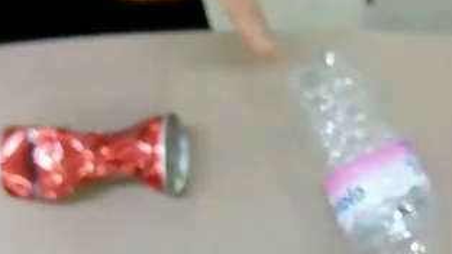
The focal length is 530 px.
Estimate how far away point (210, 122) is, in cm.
36.3
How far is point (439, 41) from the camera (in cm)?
35.5
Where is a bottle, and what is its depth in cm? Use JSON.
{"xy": [378, 192], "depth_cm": 28.6}
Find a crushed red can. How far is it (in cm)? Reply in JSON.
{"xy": [44, 163], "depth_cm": 32.4}
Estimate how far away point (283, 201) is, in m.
0.34
